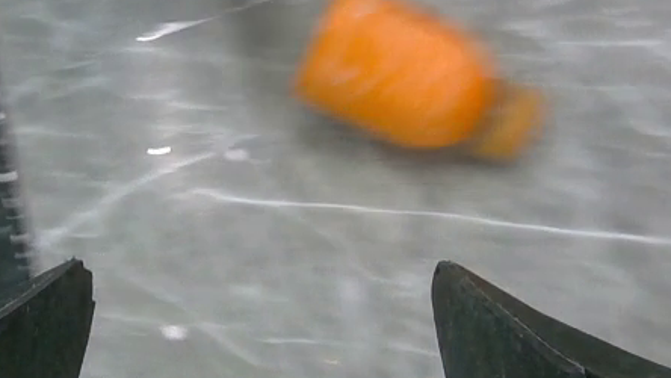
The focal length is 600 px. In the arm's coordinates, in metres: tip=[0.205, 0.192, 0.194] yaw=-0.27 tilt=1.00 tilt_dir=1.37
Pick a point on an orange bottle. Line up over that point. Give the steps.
Orange bottle: at (389, 70)
Going straight down, the gripper lands at: (312, 276)
Offset right in the picture ≈ 0.042 m
Offset up in the picture ≈ 0.099 m
Picture right, in the arm's axes = (cos(yaw), sin(yaw)) = (cos(-0.27), sin(-0.27)) = (0.964, -0.267)
Picture up, in the arm's axes = (-sin(yaw), cos(yaw)) = (0.267, 0.964)
Move = offset right × picture right + offset up × picture up = 0.042 × (0.964, -0.267) + 0.099 × (0.267, 0.964) = (0.067, 0.084) m
New position = tip + move = (0.205, 0.192) + (0.067, 0.084) = (0.272, 0.276) m
Length of the move = √(0.067² + 0.084²) = 0.107 m
Lined up before moving (within 0.02 m)? 0.107 ≥ 0.02, so no
